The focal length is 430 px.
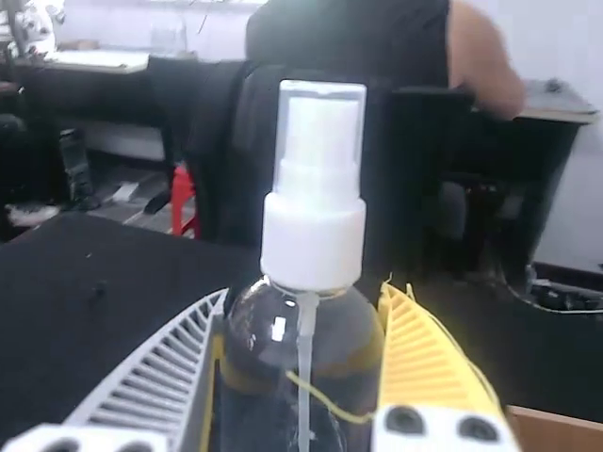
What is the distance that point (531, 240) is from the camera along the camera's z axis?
5.019 feet

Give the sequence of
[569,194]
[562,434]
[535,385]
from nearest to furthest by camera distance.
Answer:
[562,434], [535,385], [569,194]

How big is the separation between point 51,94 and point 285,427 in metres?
2.436

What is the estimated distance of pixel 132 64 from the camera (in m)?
1.994

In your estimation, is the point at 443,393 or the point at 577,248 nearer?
the point at 443,393

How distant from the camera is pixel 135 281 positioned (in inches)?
18.12

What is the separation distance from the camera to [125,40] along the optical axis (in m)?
2.243

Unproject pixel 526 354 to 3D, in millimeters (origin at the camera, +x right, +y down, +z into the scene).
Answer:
(210, 119, 382)

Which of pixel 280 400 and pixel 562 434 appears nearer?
pixel 280 400

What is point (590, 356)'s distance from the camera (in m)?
0.383

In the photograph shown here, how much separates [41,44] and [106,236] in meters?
2.129

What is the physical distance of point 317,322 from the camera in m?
0.107

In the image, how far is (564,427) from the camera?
0.788ft

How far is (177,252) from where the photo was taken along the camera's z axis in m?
0.515

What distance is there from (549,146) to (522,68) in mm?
337

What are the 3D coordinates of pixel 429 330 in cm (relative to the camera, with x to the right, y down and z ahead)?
(3.4, 2.7, 10.6)

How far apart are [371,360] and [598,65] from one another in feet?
5.797
